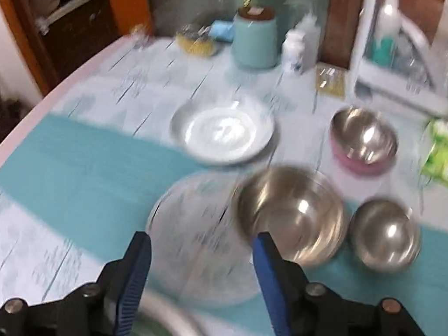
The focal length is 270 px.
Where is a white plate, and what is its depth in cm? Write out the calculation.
Position in the image: (218, 130)
Edges: (170, 133), (274, 126)
Size in the image = sqrt((274 - 170)**2 + (133 - 126)**2) = 104 px
Real size ~ 18.4 cm
Depth = focal length * real size / size in the image = 270 * 18.4 / 104 = 47.8 cm
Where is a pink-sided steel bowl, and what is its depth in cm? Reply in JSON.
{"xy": [364, 142], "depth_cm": 39.1}
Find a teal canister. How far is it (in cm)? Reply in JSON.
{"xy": [255, 46], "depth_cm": 54.4}
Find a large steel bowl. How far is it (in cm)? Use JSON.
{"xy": [286, 202], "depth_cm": 36.8}
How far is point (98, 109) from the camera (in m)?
0.559
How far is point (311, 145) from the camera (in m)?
0.441
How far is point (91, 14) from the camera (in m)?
1.397
